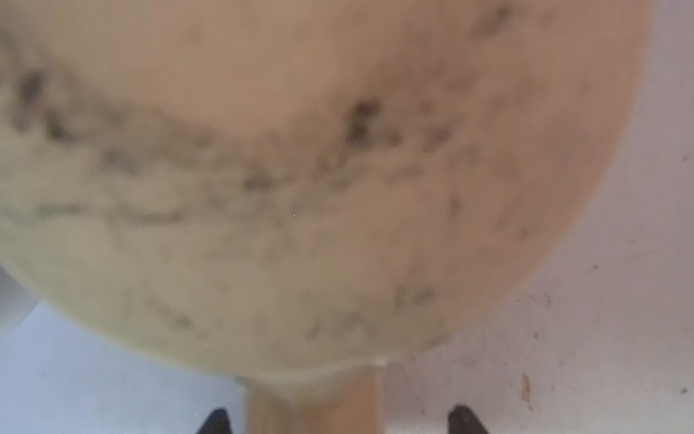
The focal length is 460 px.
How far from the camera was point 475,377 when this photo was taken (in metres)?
0.130

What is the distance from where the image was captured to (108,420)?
0.125 meters

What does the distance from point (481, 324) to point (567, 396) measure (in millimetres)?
30

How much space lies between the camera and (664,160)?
5.04 inches

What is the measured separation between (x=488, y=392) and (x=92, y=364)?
0.350ft

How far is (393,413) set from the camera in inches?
5.12

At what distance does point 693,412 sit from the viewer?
13.3 cm

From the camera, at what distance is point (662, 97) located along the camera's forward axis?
5.00 inches

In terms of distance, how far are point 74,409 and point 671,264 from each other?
166 millimetres

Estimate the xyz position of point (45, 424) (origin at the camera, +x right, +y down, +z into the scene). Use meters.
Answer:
(-0.081, 0.051, 0.124)

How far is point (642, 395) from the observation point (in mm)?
132

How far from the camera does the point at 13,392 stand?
0.123m

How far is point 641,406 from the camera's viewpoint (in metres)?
0.132

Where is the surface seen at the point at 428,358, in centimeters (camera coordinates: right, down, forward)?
(2.2, 3.6, 13.0)

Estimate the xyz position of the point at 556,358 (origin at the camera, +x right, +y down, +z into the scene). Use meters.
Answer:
(0.057, 0.036, 0.131)
